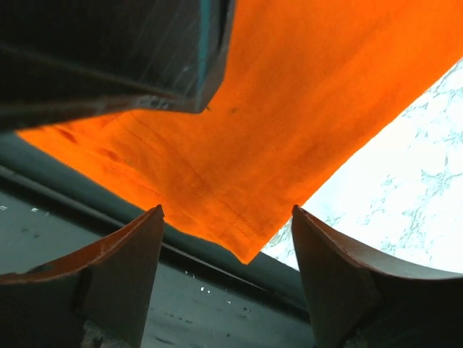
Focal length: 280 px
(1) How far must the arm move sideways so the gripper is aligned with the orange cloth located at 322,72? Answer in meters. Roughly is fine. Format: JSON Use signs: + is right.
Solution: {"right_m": 0.05}
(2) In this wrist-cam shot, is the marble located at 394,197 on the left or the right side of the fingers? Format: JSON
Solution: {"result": "right"}
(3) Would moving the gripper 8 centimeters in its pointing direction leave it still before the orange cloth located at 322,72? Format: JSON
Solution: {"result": false}
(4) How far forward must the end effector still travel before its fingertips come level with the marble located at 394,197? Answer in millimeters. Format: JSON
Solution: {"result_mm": 38}
